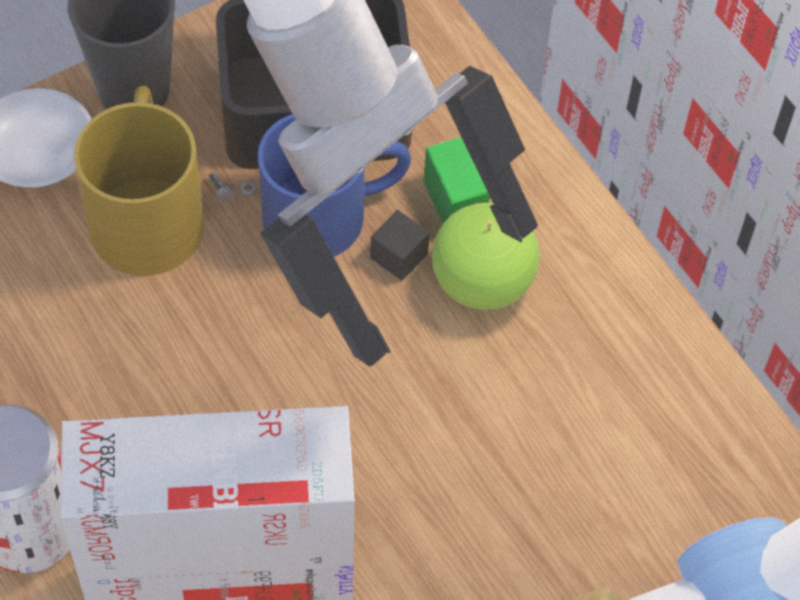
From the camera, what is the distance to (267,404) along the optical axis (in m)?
1.368

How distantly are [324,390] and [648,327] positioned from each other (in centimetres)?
23.5

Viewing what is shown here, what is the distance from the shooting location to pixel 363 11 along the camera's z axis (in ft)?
3.303

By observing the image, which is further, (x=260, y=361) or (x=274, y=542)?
(x=260, y=361)

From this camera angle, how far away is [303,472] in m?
1.127

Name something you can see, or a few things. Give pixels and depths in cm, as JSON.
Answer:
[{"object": "cube", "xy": [399, 245], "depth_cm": 140.0}, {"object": "bowl", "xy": [39, 137], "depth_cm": 146.9}]

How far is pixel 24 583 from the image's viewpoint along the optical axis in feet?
4.255

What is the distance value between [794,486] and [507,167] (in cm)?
37.0

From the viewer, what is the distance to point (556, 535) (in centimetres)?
132.4

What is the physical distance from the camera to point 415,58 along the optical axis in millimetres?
1050

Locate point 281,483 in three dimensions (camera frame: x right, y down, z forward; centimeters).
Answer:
(-6.7, 10.4, 112.3)

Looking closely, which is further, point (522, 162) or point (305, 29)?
point (522, 162)

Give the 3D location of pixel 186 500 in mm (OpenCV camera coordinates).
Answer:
(-120, 113, 1116)

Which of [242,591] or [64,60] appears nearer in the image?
[242,591]

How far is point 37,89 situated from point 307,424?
0.455 metres

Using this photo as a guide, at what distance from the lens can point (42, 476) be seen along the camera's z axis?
1.204 m

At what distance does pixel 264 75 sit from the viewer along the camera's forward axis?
4.936 ft

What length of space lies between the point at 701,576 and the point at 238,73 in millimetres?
631
